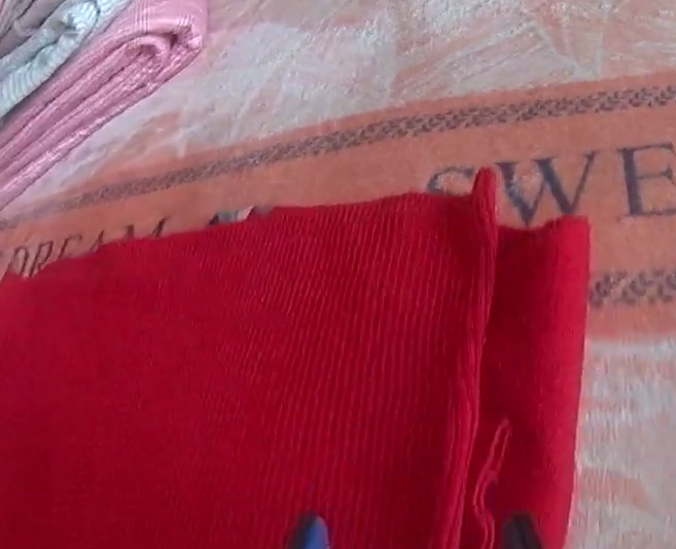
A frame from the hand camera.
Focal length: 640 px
For the point at <610, 246> and the point at <181, 218>, which is farther from the camera?
(A) the point at <181, 218> (B) the point at <610, 246>
(A) the point at <181, 218>
For the point at <436, 98> and the point at <262, 312>, which is farther from the camera?
(A) the point at <262, 312> (B) the point at <436, 98>
(B) the point at <436, 98>
For the point at <221, 238> and the point at <657, 301>, which is farther from the camera?
(A) the point at <657, 301> (B) the point at <221, 238>
(B) the point at <221, 238>
Estimate the distance from the camera to the point at <556, 101>.
(A) 84 millimetres (B) 286 millimetres (C) 127 millimetres (D) 190 millimetres
(B) 286 millimetres
what is distance between the point at <436, 98> and the point at <610, 246>
(A) 255 millimetres (B) 140 millimetres
(B) 140 millimetres
